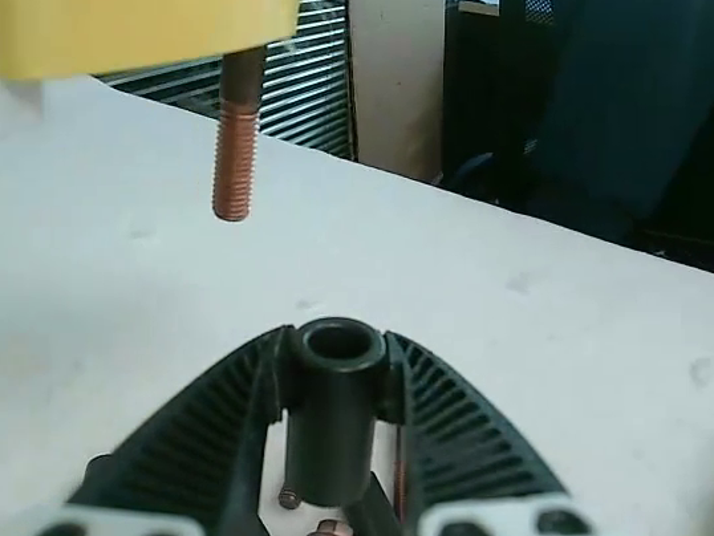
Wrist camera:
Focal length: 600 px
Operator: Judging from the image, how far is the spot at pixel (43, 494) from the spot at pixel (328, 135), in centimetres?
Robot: 146.1 centimetres.
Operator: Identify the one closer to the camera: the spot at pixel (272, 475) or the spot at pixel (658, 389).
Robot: The spot at pixel (272, 475).
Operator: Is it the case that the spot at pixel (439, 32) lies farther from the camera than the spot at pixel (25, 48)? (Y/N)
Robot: Y.
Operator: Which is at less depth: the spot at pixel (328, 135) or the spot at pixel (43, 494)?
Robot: The spot at pixel (43, 494).
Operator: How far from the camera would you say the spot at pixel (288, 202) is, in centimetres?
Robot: 44.9 centimetres.
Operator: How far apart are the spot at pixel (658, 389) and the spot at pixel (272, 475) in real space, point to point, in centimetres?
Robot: 20.2 centimetres.
